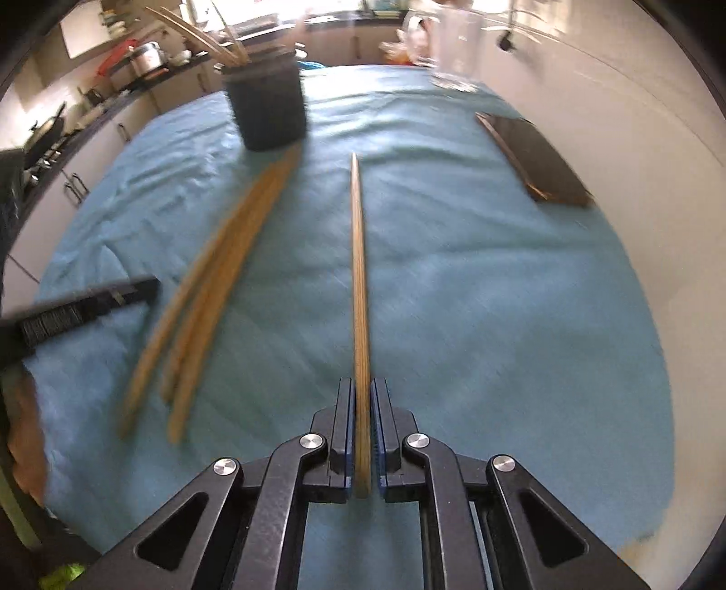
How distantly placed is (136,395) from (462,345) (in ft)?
0.643

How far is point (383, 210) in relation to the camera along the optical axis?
183 millimetres

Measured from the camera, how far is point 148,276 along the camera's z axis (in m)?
0.155

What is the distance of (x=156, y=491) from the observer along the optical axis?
0.105m

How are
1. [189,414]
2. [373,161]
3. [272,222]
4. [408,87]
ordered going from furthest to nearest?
1. [408,87]
2. [373,161]
3. [272,222]
4. [189,414]

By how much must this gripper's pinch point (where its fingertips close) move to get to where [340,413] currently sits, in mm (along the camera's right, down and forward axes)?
(-7, -2, -36)

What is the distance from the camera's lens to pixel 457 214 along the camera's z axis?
17.9 cm

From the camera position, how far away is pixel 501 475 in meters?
0.058

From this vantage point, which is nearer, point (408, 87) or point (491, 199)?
point (491, 199)

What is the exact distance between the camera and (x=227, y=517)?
4.9cm

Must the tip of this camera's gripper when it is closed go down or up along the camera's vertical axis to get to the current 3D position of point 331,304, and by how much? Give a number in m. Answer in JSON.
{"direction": "up", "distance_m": 0.041}

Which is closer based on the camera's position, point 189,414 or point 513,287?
point 189,414

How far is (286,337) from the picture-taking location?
14.4cm

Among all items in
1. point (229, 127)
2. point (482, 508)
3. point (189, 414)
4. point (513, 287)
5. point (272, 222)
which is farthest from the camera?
point (229, 127)

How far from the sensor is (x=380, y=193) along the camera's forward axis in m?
0.191

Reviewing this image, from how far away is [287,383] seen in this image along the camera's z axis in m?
0.133

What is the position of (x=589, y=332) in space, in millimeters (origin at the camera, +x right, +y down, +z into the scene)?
(147, 12, 131)

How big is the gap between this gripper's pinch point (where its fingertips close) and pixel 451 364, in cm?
4.7

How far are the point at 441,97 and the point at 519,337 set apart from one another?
34.4 centimetres

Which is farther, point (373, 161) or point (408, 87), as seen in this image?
point (408, 87)

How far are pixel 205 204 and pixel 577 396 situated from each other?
30.5cm

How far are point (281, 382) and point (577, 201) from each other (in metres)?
0.275

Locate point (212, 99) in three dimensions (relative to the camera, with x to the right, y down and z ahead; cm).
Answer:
(-28.3, -41.8, 36.8)

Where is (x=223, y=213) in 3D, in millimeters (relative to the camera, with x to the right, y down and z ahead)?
(-107, -80, 194)

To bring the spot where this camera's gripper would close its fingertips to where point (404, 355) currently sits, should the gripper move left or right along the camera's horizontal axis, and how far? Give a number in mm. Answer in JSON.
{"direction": "right", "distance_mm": 22}

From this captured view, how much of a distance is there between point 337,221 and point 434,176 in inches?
3.59

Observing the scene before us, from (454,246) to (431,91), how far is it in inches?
12.05
